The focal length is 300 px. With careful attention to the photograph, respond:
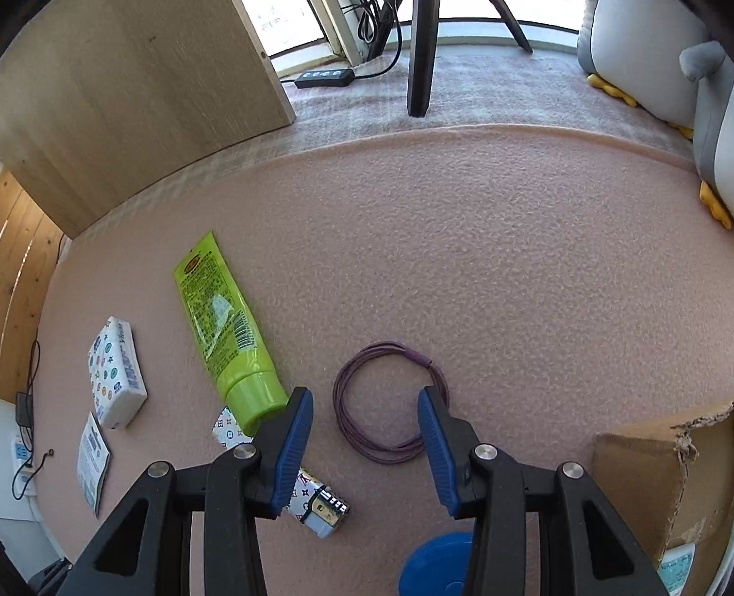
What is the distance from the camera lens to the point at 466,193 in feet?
0.51

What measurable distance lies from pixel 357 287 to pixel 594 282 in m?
0.12

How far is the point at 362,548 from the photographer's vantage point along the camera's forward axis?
0.10m

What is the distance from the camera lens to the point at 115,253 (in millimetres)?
258

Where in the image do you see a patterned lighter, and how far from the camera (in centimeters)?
[309, 495], 10.8 centimeters

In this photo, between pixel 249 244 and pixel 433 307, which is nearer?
pixel 433 307

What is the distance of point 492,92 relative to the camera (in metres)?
0.19

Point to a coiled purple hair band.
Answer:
(390,401)

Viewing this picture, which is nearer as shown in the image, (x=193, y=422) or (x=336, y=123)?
(x=193, y=422)

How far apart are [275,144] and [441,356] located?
217 mm

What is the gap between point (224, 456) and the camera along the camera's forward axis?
70 mm

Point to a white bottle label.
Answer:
(676,571)

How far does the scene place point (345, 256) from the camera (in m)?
0.16

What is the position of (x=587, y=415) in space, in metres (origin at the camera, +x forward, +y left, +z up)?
(0.097, -0.097, -0.049)

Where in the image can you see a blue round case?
[436, 573]

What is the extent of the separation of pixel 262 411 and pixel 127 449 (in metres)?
0.16

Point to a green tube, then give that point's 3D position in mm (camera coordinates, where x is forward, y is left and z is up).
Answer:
(225, 330), at (147, 76, -17)

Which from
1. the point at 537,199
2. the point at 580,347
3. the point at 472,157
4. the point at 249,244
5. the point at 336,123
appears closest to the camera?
the point at 580,347

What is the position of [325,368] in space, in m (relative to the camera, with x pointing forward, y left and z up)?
(0.139, 0.019, -0.034)

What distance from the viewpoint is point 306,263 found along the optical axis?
164 mm

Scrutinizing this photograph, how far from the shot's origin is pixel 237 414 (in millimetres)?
116

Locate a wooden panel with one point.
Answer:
[120, 93]

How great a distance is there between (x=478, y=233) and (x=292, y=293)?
10.3 cm
